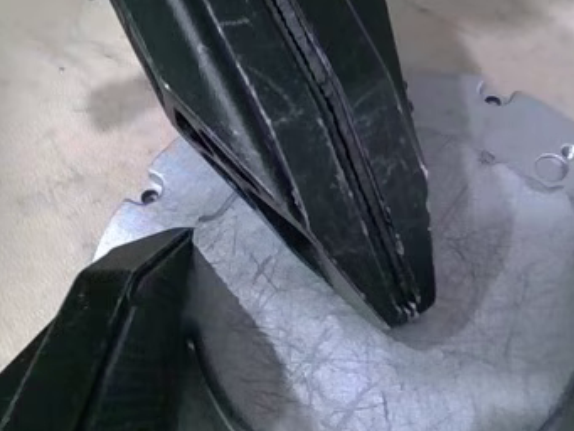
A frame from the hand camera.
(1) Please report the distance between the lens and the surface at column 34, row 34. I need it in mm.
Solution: about 156 millimetres
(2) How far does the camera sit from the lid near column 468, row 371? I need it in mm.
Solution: about 91 millimetres
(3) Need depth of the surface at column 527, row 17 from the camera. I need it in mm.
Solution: about 146 millimetres
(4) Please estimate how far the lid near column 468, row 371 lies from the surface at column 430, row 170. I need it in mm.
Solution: about 32 millimetres
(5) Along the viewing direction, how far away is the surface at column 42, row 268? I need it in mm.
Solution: about 131 millimetres
